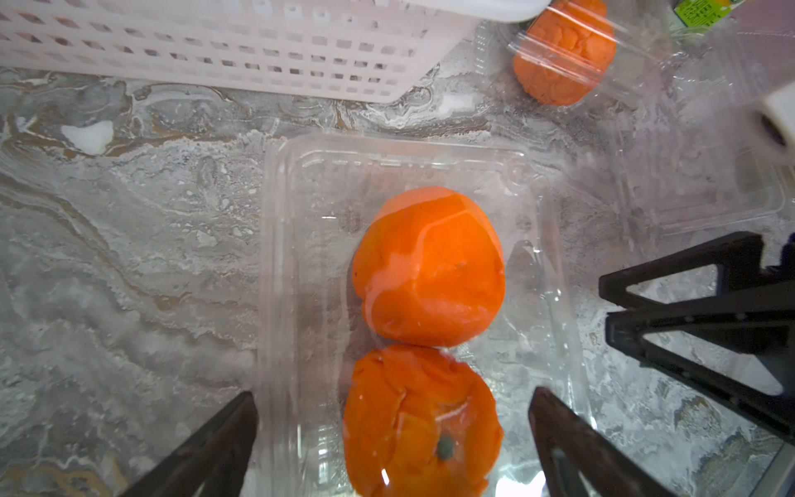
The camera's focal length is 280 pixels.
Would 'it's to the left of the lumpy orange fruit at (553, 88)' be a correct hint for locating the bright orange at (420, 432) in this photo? yes
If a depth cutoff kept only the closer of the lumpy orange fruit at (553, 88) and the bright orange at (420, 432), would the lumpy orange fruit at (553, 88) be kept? no
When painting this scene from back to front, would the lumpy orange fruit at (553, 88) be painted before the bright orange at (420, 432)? yes
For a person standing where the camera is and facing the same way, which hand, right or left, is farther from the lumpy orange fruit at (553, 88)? left
